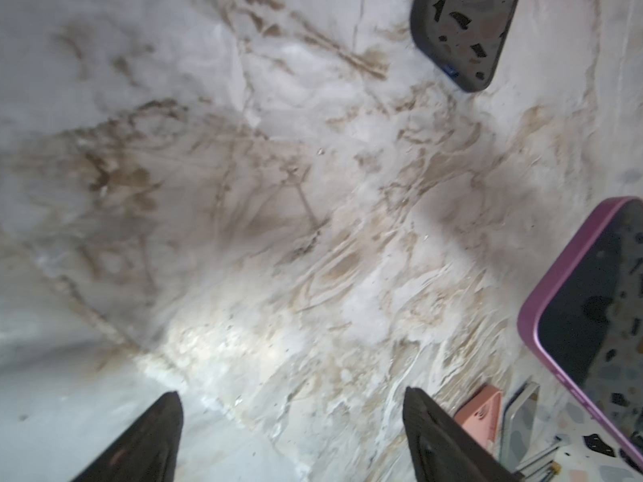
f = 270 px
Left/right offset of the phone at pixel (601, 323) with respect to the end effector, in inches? Roughly 4.8 in right.
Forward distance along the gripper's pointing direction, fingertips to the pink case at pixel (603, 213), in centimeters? I'd say 4.1 cm.
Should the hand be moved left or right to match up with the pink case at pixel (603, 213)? The pink case at pixel (603, 213)? right.
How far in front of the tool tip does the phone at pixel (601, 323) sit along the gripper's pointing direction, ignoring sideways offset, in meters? Roughly 0.022 m.
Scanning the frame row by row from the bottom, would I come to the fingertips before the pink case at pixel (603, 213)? Yes.
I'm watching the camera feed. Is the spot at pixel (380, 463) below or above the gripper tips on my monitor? In the image, the spot at pixel (380, 463) is below the gripper tips.
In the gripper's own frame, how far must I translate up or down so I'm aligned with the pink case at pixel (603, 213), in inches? It's 2.1 in up.
